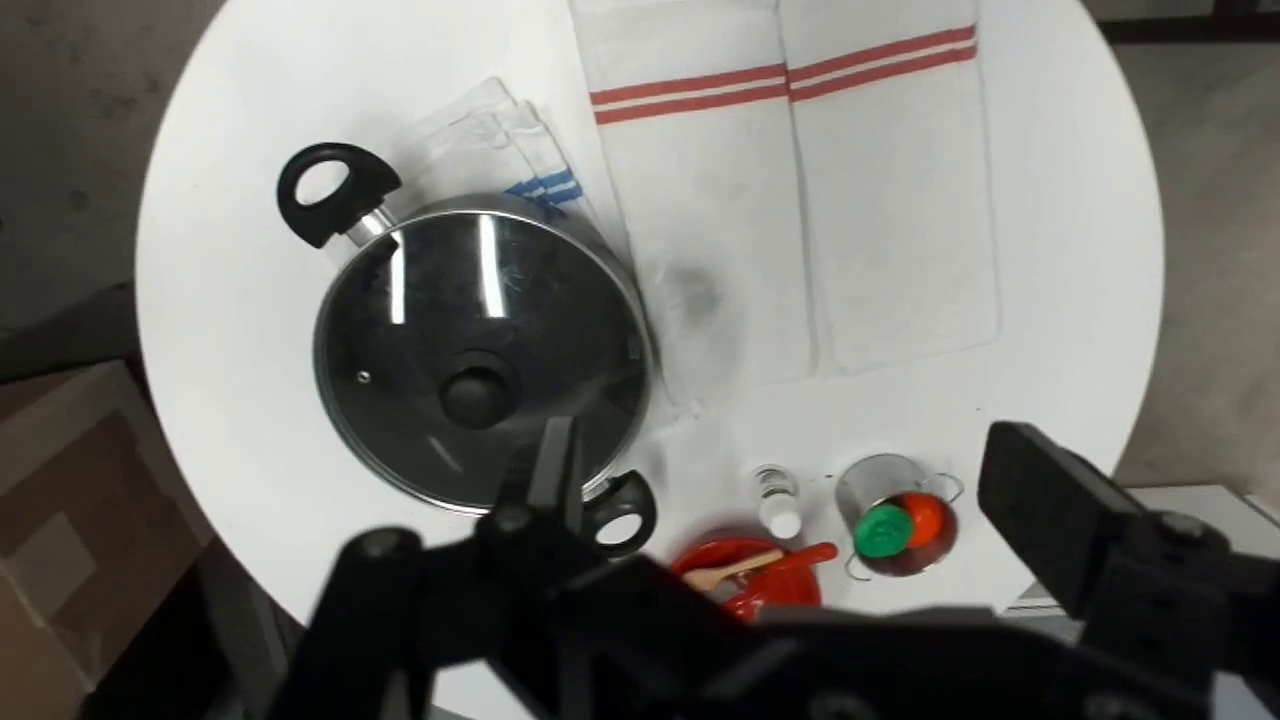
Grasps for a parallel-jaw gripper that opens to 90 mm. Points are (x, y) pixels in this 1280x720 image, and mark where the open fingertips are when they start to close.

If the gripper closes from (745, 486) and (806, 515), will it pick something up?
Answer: Yes

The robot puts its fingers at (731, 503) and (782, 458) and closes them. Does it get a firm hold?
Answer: No

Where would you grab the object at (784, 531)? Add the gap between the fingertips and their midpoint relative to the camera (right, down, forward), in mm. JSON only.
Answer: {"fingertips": [[747, 509], [805, 491]], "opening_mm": 55, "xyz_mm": [122, 125, 664]}

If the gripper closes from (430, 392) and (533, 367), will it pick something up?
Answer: Yes

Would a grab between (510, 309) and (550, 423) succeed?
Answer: No

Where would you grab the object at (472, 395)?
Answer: [[422, 375], [540, 387]]

